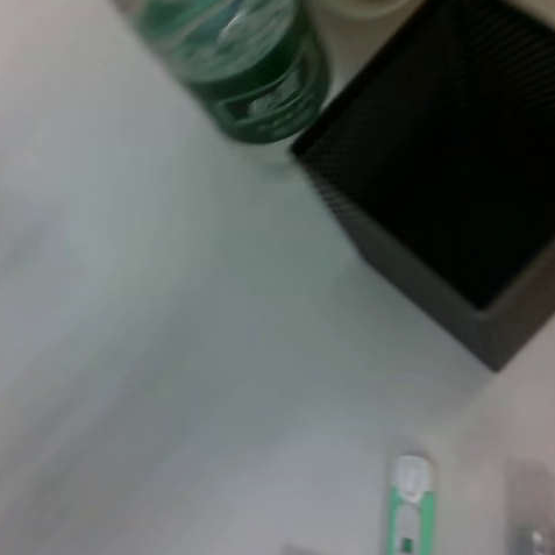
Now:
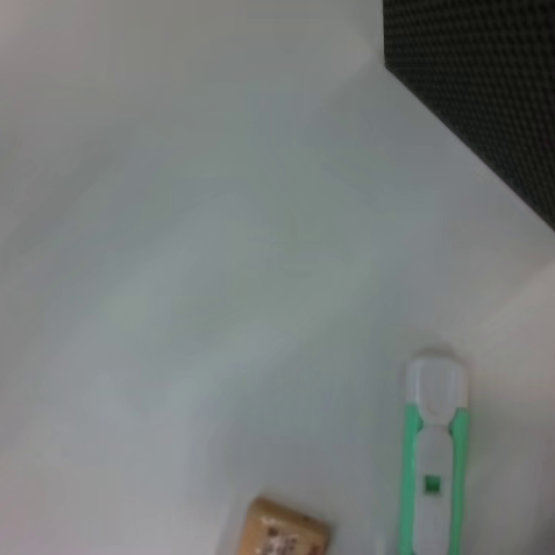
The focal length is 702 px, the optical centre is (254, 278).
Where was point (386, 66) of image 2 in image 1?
[363, 261]
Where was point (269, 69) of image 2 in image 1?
[292, 264]
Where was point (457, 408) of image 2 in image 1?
[425, 492]
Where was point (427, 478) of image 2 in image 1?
[404, 540]
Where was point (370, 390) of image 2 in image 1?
[367, 481]
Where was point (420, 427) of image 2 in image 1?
[400, 504]
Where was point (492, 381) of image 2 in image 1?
[450, 471]
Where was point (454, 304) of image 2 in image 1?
[421, 417]
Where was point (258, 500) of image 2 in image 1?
out of view
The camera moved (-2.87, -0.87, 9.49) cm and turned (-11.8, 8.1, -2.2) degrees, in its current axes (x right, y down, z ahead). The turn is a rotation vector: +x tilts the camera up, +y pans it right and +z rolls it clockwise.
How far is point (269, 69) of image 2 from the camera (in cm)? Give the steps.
Match in image 1: (292, 264)
Lens distortion: small
Corrected for the turn = (292, 264) rotated by (11.8, -8.1, 2.2) degrees = (195, 116)
Parallax in x = 195 - 269 = -74 px
Pixels from centre = 195 - 254 = -59 px
Depth = (focal length · move right - pixels from centre · move ahead) / parallax = (702 · (-2.87) - (-59) · 9.49) / (-74) = (-2014.74 - (-559.91)) / (-74) = -1454.83 / (-74) = 19.7 cm
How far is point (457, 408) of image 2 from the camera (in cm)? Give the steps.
Match in image 1: (425, 492)
Lens distortion: small
Corrected for the turn = (425, 492) rotated by (11.8, -8.1, 2.2) degrees = (313, 342)
Parallax in x = 313 - 457 = -144 px
Pixels from centre = 313 - 254 = 59 px
Depth = (focal length · move right - pixels from centre · move ahead) / parallax = (702 · (-2.87) - 59 · 9.49) / (-144) = (-2014.74 - 559.91) / (-144) = -2574.65 / (-144) = 17.9 cm
